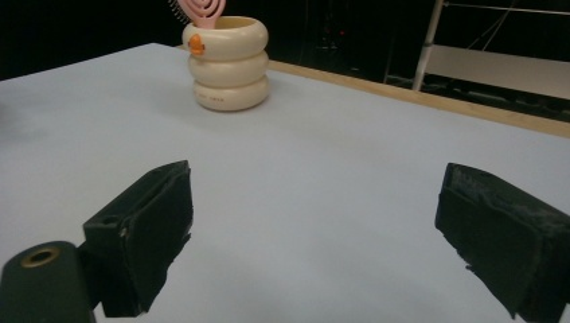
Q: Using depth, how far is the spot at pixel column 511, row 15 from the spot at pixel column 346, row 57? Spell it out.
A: ninety-one centimetres
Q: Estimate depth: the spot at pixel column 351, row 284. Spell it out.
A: eighteen centimetres
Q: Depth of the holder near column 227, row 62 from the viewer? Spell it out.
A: thirty-four centimetres
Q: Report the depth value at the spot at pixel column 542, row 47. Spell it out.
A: one hundred forty-one centimetres
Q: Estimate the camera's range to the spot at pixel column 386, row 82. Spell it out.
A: one hundred sixty-nine centimetres
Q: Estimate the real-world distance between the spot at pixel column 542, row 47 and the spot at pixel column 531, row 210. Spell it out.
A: one hundred eighty-nine centimetres
